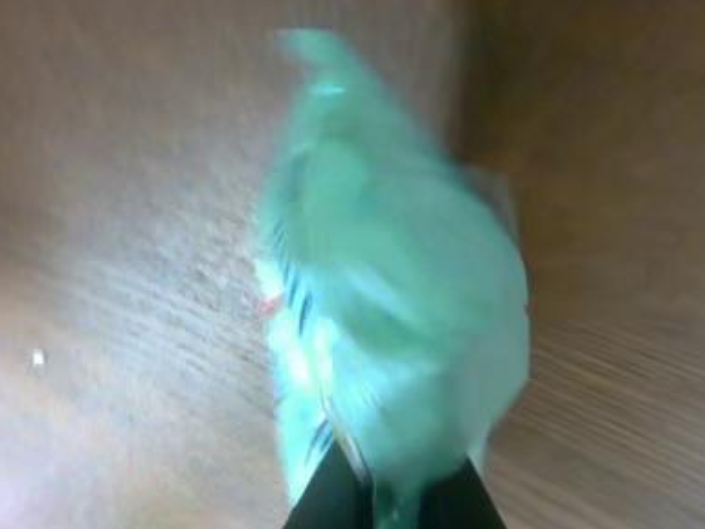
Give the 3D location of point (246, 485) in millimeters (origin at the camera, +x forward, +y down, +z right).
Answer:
(226, 82, -38)

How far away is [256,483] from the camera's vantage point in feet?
0.729

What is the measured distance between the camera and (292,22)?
14.2 cm

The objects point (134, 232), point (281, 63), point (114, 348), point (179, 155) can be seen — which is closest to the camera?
point (281, 63)

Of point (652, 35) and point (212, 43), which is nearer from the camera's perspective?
point (652, 35)

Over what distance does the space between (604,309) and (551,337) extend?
0.048 ft

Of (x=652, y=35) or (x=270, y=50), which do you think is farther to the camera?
(x=270, y=50)

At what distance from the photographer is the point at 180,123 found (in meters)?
0.177

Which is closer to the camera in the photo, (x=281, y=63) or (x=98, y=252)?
(x=281, y=63)

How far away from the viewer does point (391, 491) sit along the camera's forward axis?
75 millimetres

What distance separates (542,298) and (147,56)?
0.427 ft

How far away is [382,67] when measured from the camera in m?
0.133

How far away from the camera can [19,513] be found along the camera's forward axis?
0.379m

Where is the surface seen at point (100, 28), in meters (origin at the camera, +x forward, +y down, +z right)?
(0.181, -0.072, -0.076)

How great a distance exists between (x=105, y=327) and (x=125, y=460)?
0.069 metres

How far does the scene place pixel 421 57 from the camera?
0.416 feet

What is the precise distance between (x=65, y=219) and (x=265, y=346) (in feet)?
0.329

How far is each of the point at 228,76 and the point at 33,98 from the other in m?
0.097

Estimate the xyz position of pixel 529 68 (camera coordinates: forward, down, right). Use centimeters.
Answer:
(11.5, -3.9, 3.5)

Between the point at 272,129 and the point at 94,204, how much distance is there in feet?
0.306

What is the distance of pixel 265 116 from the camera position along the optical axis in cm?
15.7

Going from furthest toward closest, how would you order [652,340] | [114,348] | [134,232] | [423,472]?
[114,348]
[134,232]
[652,340]
[423,472]

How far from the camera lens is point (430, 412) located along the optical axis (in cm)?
8.1
